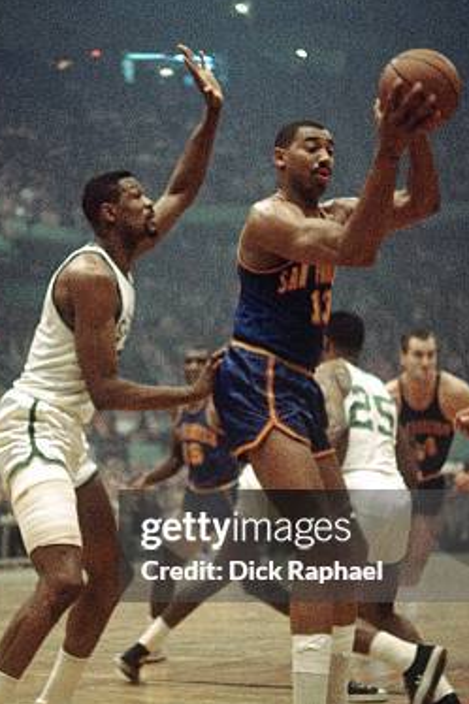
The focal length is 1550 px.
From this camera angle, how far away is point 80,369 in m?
4.87

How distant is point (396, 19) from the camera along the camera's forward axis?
23694 mm

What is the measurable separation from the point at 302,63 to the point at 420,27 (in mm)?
1933

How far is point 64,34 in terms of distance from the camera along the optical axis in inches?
990

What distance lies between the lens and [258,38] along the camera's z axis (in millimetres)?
24266

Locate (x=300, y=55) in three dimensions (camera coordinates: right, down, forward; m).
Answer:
(1.03, -4.65, 24.37)

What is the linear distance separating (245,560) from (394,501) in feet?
17.1

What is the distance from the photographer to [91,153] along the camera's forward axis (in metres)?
25.5

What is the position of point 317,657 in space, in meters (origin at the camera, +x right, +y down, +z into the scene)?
(0.24, 0.88, 4.48)

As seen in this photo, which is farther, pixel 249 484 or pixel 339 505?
pixel 249 484

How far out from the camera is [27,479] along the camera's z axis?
4.72 m

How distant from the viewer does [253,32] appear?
24296 millimetres

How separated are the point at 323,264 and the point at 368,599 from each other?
89.7 inches

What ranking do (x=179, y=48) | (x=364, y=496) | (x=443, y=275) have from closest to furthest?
(x=179, y=48), (x=364, y=496), (x=443, y=275)

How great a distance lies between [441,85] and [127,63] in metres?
21.8

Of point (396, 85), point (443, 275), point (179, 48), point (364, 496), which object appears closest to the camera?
point (396, 85)

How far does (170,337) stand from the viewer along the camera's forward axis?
2486 centimetres

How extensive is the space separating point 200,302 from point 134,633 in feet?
50.0

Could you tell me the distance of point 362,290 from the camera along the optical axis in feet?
82.9

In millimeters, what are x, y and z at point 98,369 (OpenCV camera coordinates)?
(-409, 54, 4677)

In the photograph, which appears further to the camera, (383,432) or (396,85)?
(383,432)

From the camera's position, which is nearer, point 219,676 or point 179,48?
point 179,48

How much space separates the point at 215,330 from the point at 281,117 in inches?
146
